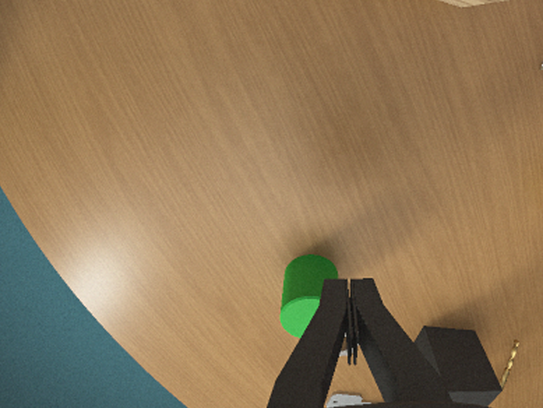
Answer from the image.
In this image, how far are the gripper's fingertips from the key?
0.178 m.
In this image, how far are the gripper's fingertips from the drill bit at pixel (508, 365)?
0.220 m.
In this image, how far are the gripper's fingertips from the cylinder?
0.038 m.
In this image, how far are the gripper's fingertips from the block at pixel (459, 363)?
0.123 m.
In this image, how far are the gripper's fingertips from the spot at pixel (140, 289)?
0.156 m.
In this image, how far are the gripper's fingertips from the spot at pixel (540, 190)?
0.141 m.
